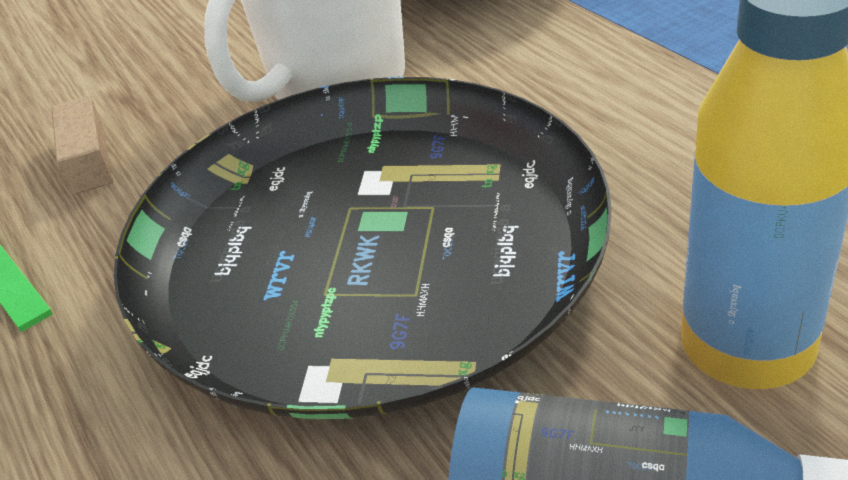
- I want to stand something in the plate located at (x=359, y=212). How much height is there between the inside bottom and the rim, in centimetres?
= 2.0
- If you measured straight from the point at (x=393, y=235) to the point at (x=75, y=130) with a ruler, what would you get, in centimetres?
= 17.6
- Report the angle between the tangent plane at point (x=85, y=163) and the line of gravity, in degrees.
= 0
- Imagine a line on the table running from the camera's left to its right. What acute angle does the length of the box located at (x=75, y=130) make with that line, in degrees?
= 71
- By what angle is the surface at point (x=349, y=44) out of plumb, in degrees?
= 4
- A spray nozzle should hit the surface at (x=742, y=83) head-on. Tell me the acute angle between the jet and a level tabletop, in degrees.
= 21
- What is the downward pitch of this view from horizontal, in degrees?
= 41
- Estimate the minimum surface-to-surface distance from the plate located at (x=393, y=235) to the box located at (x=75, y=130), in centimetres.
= 4.9
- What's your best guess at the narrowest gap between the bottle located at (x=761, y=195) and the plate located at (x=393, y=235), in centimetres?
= 3.0
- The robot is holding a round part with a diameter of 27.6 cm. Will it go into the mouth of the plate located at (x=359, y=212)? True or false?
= false
